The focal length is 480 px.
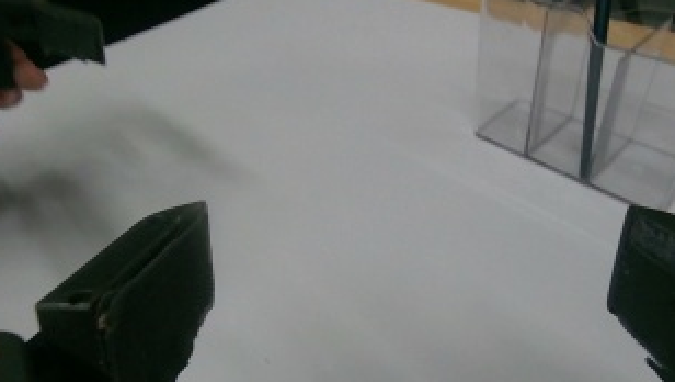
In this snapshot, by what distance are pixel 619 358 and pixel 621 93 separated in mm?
127

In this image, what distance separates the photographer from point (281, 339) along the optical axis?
22.9 centimetres

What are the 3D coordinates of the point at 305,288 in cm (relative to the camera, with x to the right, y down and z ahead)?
(-1.6, 5.1, 24.9)

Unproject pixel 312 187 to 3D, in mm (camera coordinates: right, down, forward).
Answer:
(-16, -2, 309)

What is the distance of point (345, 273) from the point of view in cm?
25.3

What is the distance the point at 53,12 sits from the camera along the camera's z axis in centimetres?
26.2

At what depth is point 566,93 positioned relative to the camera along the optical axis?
0.254 metres

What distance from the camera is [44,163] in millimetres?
374

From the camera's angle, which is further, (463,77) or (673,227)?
(463,77)

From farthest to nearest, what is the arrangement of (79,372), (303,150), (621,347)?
(303,150) → (621,347) → (79,372)

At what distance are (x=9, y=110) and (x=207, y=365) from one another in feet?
1.179

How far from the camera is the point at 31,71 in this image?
0.288 metres

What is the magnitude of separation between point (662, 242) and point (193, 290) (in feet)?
0.255

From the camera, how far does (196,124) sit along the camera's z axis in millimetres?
388

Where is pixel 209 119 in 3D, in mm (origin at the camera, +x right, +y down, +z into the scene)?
(-102, -57, 389)

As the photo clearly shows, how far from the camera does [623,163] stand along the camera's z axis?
0.820ft

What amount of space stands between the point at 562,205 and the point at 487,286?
0.247ft

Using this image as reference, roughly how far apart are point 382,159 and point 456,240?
0.086 m

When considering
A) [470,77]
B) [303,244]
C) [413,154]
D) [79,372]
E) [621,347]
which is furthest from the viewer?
[470,77]

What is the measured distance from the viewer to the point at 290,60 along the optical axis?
451 millimetres

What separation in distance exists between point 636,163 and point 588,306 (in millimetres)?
85

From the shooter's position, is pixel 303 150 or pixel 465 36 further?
pixel 465 36

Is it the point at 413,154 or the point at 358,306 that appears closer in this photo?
the point at 358,306
